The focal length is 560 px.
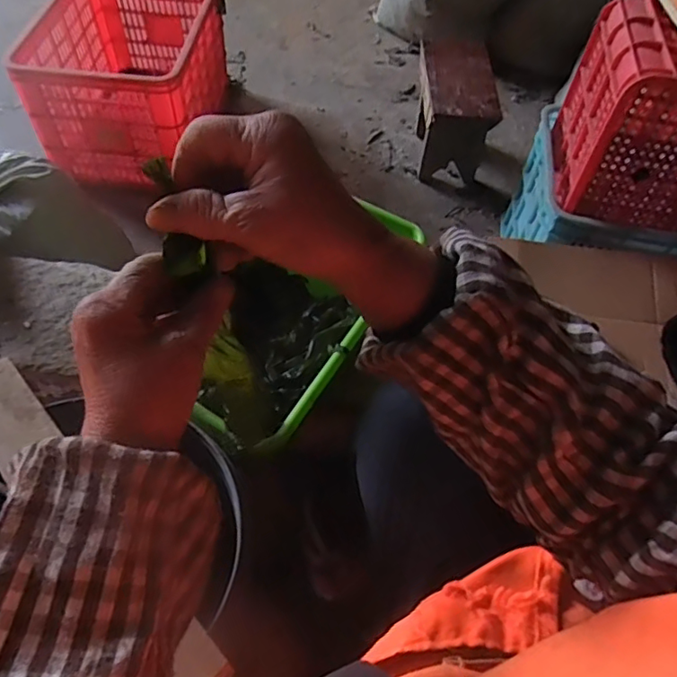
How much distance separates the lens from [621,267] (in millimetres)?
970

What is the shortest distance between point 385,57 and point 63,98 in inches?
44.86

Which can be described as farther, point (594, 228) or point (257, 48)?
point (257, 48)

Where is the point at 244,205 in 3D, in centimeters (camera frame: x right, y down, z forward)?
(-4.3, -6.2, 25.8)

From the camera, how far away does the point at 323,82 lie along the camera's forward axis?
5.965 ft

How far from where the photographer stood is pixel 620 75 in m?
0.88

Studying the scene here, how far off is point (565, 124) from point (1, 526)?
3.986 ft

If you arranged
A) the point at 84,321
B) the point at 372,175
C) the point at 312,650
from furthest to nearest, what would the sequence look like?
the point at 372,175 → the point at 312,650 → the point at 84,321

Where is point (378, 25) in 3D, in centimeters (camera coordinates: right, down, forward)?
(14.6, -114.6, 204.6)

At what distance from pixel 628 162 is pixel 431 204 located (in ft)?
1.51

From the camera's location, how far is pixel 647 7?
3.111ft

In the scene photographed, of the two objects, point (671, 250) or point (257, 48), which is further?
point (257, 48)

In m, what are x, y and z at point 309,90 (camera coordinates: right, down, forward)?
(-0.094, -0.796, 1.790)

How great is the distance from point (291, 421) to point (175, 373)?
373 mm

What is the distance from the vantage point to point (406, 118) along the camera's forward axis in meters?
1.69

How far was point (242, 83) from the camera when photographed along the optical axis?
5.721ft

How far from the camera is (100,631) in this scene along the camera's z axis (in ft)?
0.73

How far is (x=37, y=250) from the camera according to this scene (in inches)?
40.08

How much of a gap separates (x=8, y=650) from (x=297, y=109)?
1.66 metres

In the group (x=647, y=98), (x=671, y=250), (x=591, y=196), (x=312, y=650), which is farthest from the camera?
(x=591, y=196)

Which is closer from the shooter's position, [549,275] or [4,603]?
[4,603]

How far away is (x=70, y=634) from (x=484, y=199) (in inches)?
56.61

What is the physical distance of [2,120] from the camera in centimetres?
157.9
